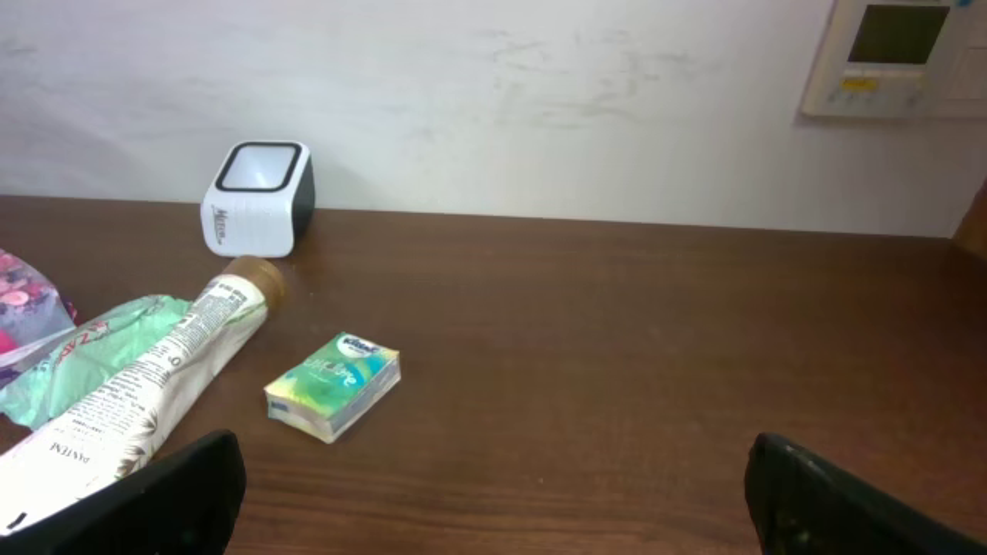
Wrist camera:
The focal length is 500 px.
Q: sideways move needed to align with the green tissue pack at [333, 386] in mm? Digits only. Use signs: + is right.
A: -98
Q: Give the depth of the white tube at [101, 440] relative to the camera. [mm] Digits only.
A: 265
Q: What's the along-axis gap between the gripper tips and the green tissue pack at [333, 386] in mm? Digits only.
A: 184
Q: Identify whether the white tube at [101, 440] is left or right of the gripper in the image.
A: left
